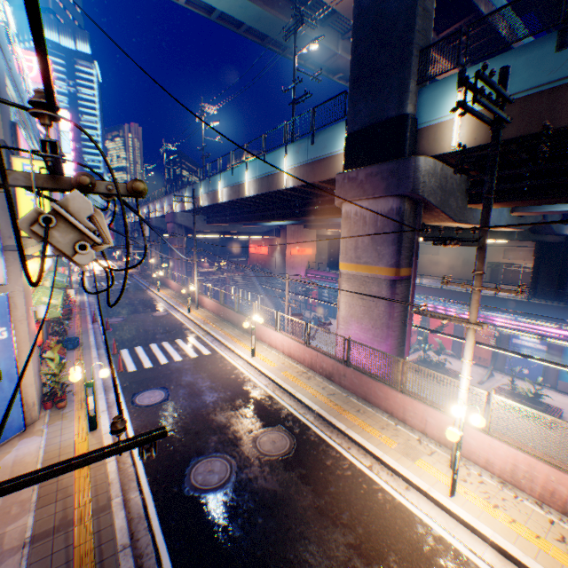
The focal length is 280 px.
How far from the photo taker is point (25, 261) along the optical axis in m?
1.58

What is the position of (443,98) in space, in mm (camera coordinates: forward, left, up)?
(10070, -5649, 6561)

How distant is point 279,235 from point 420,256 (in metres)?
27.5

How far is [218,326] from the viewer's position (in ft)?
65.7

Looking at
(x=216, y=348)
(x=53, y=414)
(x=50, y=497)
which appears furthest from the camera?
(x=216, y=348)

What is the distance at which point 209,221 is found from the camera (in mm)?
37500

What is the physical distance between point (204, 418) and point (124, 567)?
4.82 metres

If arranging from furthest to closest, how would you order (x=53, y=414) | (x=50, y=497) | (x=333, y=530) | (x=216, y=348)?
(x=216, y=348) > (x=53, y=414) > (x=50, y=497) > (x=333, y=530)

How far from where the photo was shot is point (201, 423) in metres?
9.84

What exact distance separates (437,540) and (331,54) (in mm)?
33439

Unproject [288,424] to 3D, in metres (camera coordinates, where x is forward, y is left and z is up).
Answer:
(9.89, -0.17, -4.90)

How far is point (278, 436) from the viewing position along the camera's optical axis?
30.5 feet

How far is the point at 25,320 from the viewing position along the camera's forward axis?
29.4 feet

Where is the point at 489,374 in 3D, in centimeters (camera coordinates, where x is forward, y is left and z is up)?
(2602, -1882, -833)

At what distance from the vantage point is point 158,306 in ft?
85.6

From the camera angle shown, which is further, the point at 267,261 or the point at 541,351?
the point at 267,261

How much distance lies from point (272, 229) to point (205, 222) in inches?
429

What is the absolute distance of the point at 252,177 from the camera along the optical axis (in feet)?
69.4

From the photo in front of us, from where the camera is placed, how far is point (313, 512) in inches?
265

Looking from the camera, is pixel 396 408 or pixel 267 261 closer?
pixel 396 408

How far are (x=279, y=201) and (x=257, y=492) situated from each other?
19781mm

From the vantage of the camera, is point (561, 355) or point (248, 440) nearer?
point (248, 440)

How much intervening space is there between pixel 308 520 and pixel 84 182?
789cm
